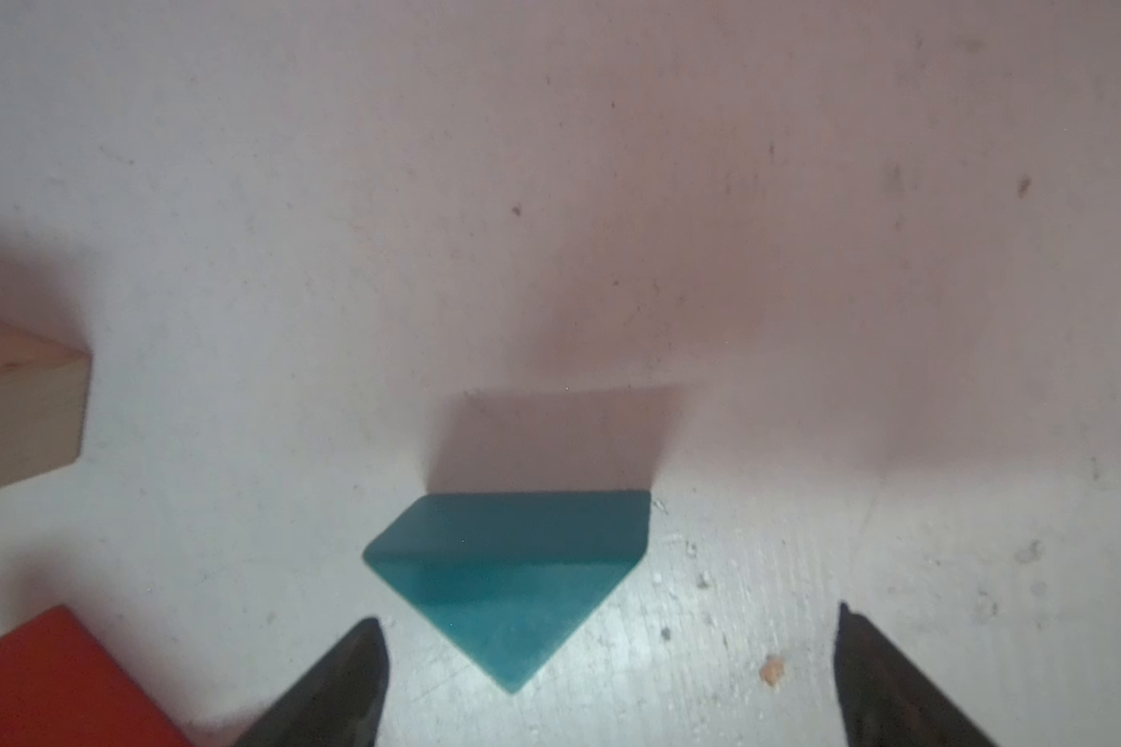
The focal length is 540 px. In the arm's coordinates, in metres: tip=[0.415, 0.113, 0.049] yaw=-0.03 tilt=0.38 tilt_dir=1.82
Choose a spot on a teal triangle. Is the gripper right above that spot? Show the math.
Teal triangle: pixel (504, 583)
Spot straight below the gripper: (639, 547)
Error right in the picture ≈ -0.024 m
Error up in the picture ≈ 0.005 m (as if seen from straight overhead; perspective puts the point's pixel below the landing spot)
Picture right, in the arm's axes = (cos(yaw), sin(yaw)) = (cos(-0.03), sin(-0.03)) = (1.000, -0.030)
Picture up, in the arm's axes = (-sin(yaw), cos(yaw)) = (0.030, 1.000)
Move = error right × picture right + error up × picture up = -0.024 × (1.000, -0.030) + 0.005 × (0.030, 1.000) = (-0.024, 0.006) m
Goal = tip + move = (0.415, 0.113) + (-0.024, 0.006) = (0.391, 0.119) m
Distance to move = √((-0.024)² + 0.006²) = 0.025 m
Lined up (within 0.02 m)? 0.025 ≥ 0.02, so no
